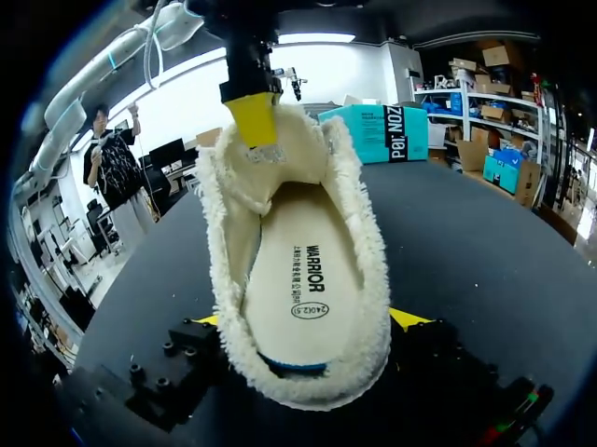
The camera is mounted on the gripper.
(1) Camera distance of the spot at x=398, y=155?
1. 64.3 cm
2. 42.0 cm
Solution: 2.
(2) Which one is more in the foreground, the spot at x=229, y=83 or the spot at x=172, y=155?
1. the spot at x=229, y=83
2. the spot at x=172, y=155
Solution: 1.
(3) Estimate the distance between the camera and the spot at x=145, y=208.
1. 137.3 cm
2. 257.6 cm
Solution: 1.
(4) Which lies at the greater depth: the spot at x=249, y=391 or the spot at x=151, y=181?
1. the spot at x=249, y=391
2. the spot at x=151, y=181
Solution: 2.
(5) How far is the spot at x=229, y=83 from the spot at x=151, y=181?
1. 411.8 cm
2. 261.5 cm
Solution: 2.
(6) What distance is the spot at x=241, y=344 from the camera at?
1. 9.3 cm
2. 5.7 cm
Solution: 2.
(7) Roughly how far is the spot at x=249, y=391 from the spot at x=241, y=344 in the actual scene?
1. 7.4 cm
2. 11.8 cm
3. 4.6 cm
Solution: 3.
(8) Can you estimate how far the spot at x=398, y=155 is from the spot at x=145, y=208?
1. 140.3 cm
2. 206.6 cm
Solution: 2.
